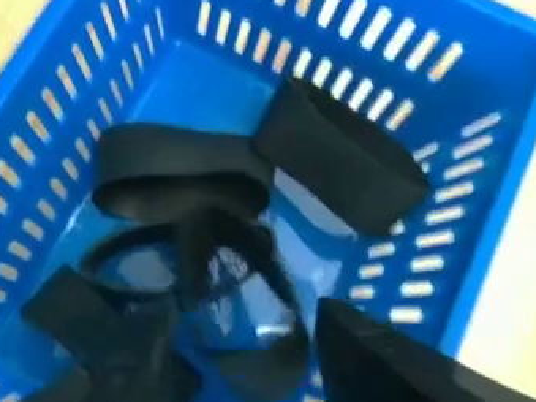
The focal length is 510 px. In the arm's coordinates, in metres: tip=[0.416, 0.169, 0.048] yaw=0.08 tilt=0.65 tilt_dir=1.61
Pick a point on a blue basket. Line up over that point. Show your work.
Blue basket: pixel (174, 26)
Going straight down, the gripper lands at: (235, 324)
Gap right in the picture: about -0.017 m
Gap up in the picture: about 0.098 m
Picture right, in the arm's axes = (cos(yaw), sin(yaw)) = (cos(0.08), sin(0.08)) = (0.997, 0.080)
Picture up, in the arm's axes = (-sin(yaw), cos(yaw)) = (-0.080, 0.997)
Move = gap right * picture right + gap up * picture up = -0.017 * (0.997, 0.080) + 0.098 * (-0.080, 0.997) = (-0.025, 0.096) m
Goal = tip + move = (0.416, 0.169) + (-0.025, 0.096) = (0.391, 0.265) m
Length of the move = sqrt((-0.025)^2 + 0.096^2) = 0.099 m
Already lined up (within 0.02 m)? 0.099 >= 0.02, so no
